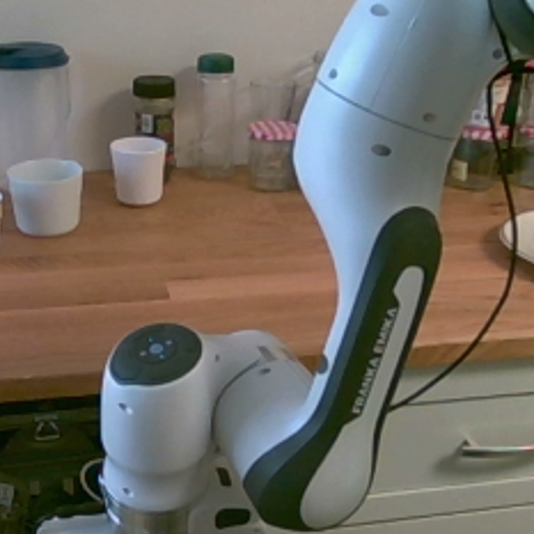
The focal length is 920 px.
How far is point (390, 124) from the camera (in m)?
0.58
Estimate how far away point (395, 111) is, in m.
0.57
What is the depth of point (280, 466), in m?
0.64
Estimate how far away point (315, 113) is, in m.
0.62
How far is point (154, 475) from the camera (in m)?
0.71
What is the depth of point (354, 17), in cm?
58.5
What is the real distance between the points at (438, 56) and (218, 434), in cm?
32.5
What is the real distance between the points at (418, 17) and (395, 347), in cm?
21.4
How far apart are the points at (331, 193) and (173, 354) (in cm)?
16.9
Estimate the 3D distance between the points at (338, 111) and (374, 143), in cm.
3.1
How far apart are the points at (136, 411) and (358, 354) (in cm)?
17.0
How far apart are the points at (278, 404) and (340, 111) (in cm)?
22.6
